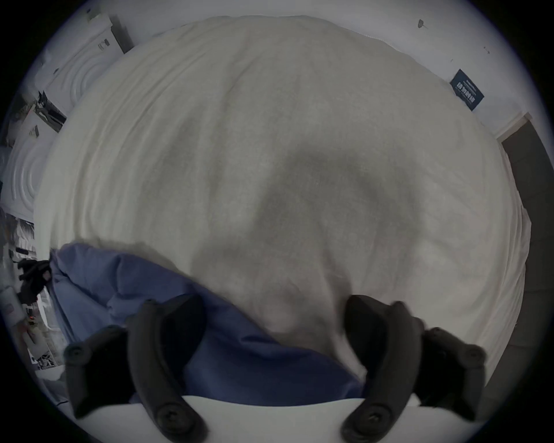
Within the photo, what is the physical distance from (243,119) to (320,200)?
9.4 centimetres

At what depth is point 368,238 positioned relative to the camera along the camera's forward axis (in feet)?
0.343

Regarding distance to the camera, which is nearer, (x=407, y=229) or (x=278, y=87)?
(x=407, y=229)

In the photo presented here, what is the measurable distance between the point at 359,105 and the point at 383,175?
85 millimetres

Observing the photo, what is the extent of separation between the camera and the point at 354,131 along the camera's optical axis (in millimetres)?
121

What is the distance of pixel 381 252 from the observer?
0.337 ft

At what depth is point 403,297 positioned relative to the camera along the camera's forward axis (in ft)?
0.315

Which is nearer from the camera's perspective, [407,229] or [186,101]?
[407,229]

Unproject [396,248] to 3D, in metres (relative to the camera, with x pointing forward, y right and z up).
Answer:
(0.103, 0.091, -0.021)

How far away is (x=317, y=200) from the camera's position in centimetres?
10.9

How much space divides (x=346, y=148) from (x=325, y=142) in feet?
0.059

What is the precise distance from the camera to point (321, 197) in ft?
0.359

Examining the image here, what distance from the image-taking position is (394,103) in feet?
0.446

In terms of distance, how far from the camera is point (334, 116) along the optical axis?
124 mm

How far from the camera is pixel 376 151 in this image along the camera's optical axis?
0.118 metres

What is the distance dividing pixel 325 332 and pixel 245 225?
0.097 meters

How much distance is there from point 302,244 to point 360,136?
107 mm

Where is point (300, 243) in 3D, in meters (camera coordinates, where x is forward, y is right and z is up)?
(0.105, 0.015, -0.014)

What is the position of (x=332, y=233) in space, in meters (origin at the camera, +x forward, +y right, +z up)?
(0.105, 0.037, -0.008)

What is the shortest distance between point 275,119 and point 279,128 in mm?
10

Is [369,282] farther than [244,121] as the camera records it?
No
